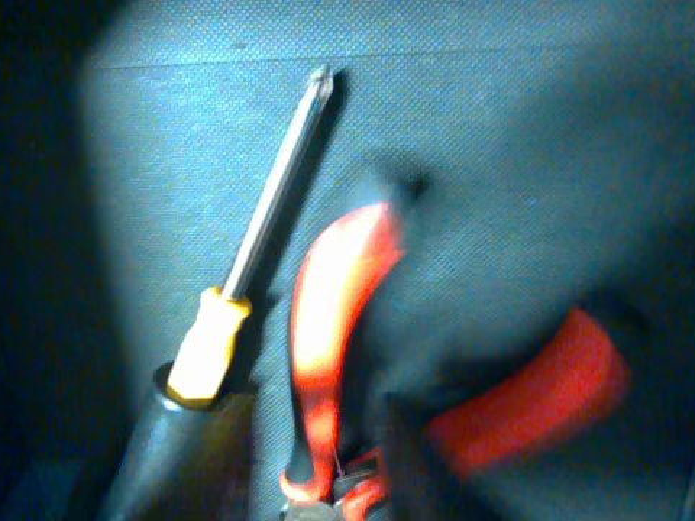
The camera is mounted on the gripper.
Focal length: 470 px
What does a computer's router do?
A router passes data between networks, such as between a home network and the internet.
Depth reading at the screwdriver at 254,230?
4.0 inches
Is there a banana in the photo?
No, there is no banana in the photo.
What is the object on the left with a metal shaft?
It is a screwdriver.
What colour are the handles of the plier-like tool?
The handles are red, with some black.
